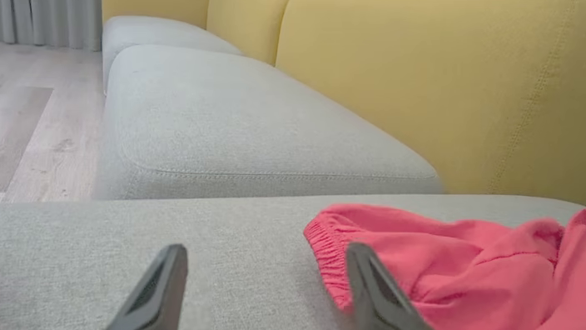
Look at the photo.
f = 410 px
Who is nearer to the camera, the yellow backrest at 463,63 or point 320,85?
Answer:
The yellow backrest at 463,63
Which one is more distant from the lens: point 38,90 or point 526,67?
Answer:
Point 38,90
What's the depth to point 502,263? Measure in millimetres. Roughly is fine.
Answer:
234 mm
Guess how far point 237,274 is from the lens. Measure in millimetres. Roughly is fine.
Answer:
263 mm
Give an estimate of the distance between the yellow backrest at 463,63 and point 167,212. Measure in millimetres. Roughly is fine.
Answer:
668 mm
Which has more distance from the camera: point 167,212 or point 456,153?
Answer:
Point 456,153
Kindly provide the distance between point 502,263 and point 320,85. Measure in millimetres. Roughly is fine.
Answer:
1101 mm
